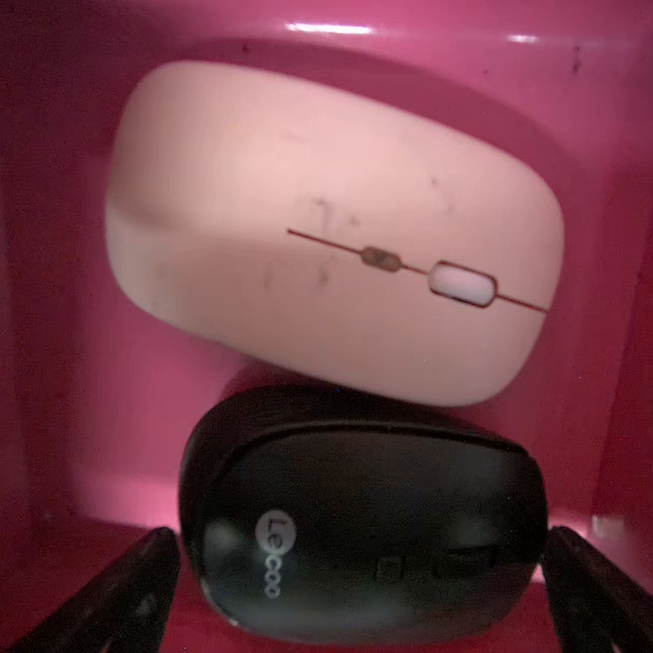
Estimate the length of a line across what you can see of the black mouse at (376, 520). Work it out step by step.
Physical span ≈ 9.1 cm
Edges: (179, 502), (545, 537)
Span in pixels = √((545 − 179)² + (537 − 502)²) = 368 px
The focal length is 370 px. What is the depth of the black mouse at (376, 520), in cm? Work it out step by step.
Distance from the camera = focal length × physical span / span in pixels = 370 × 9.1 / 368 = 9.1 cm
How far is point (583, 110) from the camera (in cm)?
9.1
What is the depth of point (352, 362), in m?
0.082
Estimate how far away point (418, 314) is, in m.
0.079
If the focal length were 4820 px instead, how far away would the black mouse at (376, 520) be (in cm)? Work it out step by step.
Distance from the camera = focal length × physical span / span in pixels = 4820 × 9.1 / 368 = 119.2 cm
